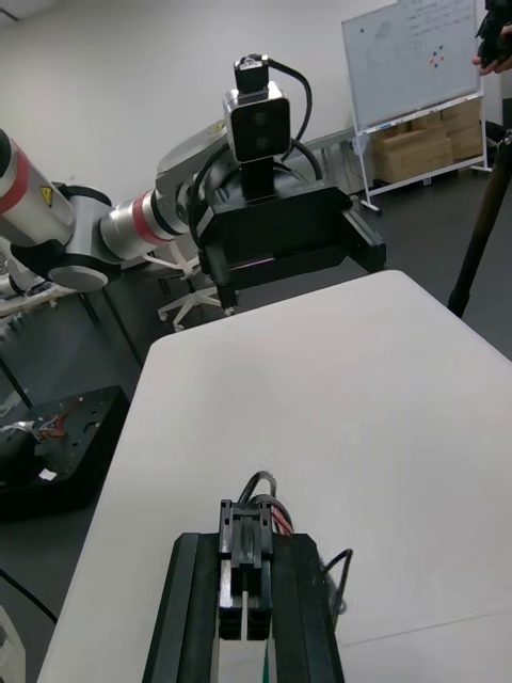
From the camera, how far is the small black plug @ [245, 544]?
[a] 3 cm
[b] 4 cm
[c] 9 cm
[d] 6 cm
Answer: [c] 9 cm
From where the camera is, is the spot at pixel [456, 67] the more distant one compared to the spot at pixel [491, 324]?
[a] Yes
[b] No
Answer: [a] Yes
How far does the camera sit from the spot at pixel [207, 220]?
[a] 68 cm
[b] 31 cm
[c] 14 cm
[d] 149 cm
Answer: [b] 31 cm
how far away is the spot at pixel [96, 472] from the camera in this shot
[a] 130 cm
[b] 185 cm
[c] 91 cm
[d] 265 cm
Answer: [b] 185 cm
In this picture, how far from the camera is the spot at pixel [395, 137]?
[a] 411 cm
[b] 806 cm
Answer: [a] 411 cm
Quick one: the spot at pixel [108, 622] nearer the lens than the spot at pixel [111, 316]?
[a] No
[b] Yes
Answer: [b] Yes
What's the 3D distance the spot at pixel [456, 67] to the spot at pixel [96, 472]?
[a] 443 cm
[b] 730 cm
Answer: [a] 443 cm
